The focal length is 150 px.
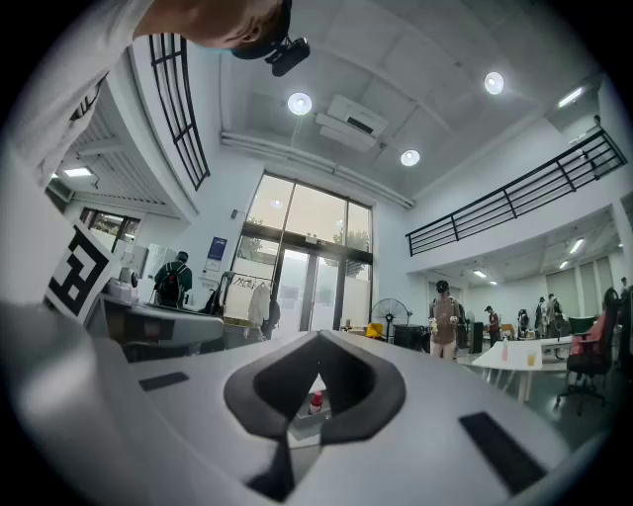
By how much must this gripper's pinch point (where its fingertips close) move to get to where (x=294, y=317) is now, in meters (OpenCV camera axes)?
(-0.538, 1.275, 3.000)

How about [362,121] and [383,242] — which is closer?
[362,121]

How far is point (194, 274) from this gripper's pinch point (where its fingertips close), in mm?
3243

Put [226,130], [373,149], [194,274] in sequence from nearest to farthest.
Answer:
[194,274] → [226,130] → [373,149]

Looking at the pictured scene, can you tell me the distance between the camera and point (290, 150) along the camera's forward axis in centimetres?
331.1

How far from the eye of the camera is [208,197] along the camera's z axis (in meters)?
2.762

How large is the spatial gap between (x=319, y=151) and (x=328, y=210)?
71.81 inches

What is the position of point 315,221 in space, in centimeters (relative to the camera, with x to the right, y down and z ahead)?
(-11.1, -93.0, 388.6)

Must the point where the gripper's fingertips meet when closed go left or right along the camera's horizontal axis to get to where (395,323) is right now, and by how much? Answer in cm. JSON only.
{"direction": "right", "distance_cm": 179.6}

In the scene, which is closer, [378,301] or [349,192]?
[378,301]

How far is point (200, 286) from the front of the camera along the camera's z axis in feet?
7.625

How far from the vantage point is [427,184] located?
150.46 inches

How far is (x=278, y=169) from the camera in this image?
3.703 meters

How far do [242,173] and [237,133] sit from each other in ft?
3.548

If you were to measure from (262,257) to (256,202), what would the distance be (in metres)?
1.437

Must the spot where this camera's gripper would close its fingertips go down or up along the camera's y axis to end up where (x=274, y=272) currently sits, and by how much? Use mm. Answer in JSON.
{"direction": "down", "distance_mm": 281}

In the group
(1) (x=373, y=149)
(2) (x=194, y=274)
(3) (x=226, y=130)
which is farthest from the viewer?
(1) (x=373, y=149)

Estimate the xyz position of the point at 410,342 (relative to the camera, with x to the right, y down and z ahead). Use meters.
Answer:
(2.172, 2.028, 2.935)

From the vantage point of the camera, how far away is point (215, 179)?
2.909 metres

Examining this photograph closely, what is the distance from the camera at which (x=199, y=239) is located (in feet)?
8.234

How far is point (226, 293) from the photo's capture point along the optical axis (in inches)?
103.75

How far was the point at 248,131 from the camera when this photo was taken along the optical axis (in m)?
3.309

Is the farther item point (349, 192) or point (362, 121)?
point (349, 192)

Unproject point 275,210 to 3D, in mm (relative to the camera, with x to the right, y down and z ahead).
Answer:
(-1090, -1147, 3555)

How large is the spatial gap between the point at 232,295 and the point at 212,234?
1292 millimetres

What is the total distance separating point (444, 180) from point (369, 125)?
8.992 ft

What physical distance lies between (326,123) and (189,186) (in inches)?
128.77
